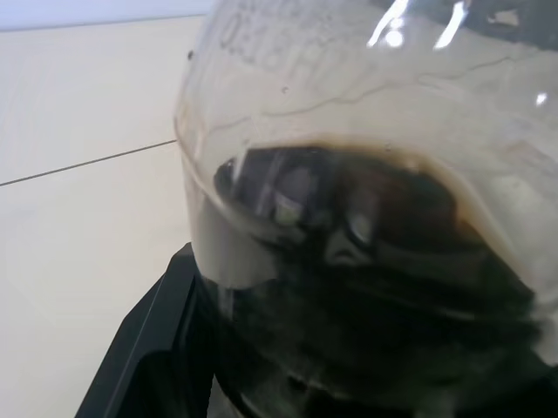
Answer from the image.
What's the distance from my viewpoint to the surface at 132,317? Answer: Roughly 6.5 cm.
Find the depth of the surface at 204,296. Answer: Roughly 7.1 cm.
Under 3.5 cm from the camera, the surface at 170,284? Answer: No.
